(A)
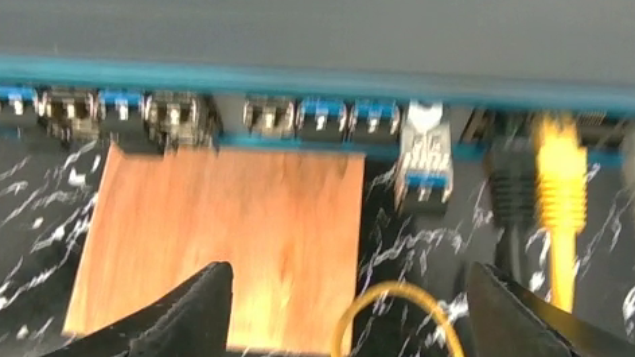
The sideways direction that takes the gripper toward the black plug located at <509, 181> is right.
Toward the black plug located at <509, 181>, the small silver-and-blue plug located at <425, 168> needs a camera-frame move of 24 mm right, 3 mm down and 5 mm forward.
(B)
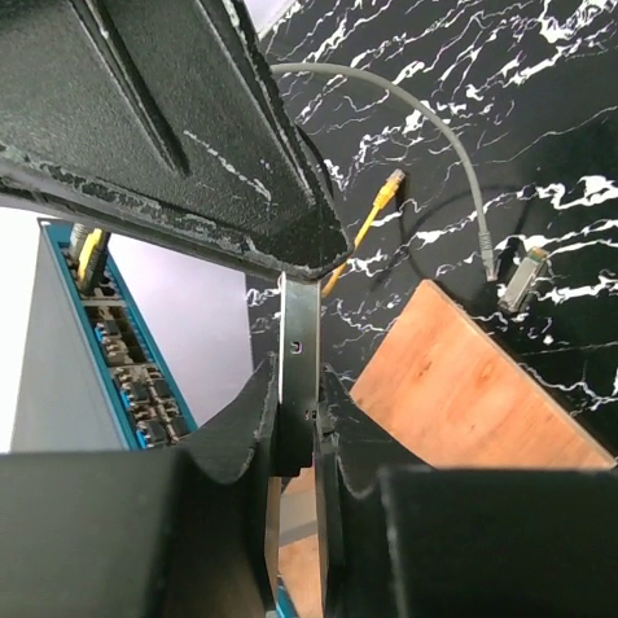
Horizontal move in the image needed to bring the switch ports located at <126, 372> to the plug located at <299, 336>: right.
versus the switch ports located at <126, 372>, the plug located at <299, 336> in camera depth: closer
